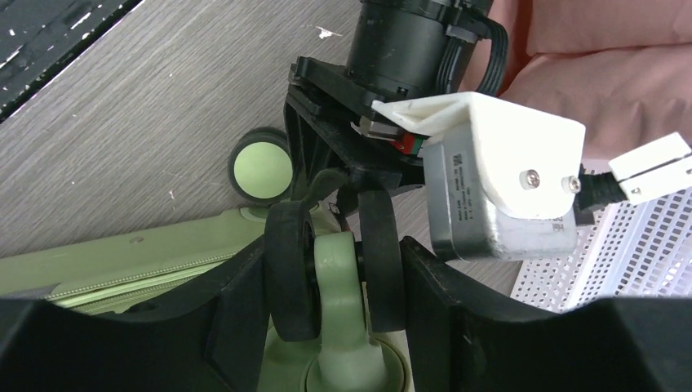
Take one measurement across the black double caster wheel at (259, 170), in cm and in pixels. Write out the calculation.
True span ≈ 6.3 cm
Opposite edges: (252, 130), (265, 204)
Apparent span = √((265 - 252)² + (204 - 130)²) = 75 px
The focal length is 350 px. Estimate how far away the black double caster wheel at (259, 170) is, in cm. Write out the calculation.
Depth = focal length · true span / apparent span = 350 · 6.3 / 75 = 29.4 cm
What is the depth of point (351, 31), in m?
0.304
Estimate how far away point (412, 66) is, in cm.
14.9
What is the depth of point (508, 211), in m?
0.090
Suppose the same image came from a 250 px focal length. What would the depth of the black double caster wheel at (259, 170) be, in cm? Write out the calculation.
Depth = focal length · true span / apparent span = 250 · 6.3 / 75 = 21.0 cm
